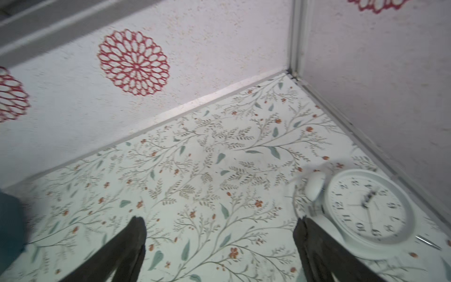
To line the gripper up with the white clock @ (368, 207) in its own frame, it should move 206 mm to the right and 96 mm down.
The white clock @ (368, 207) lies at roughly 222 mm from the camera.
